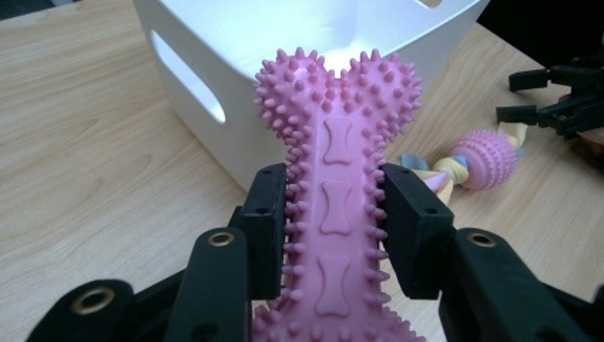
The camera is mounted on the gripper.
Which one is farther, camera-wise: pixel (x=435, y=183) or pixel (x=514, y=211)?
pixel (x=514, y=211)

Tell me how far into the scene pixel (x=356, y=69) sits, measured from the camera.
10.5 cm

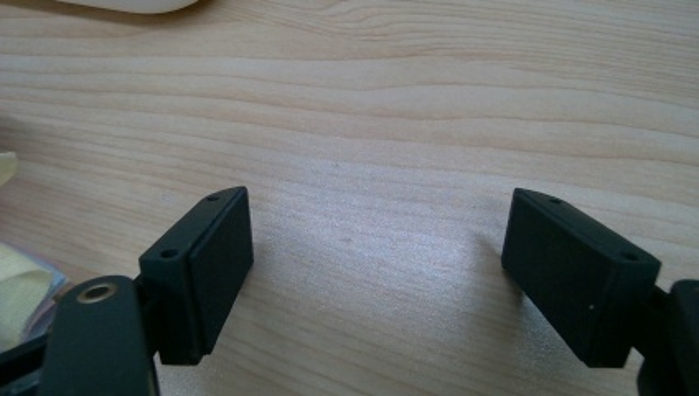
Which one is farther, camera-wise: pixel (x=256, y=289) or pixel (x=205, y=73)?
pixel (x=205, y=73)

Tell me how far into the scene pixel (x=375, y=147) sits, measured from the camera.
12.0 cm

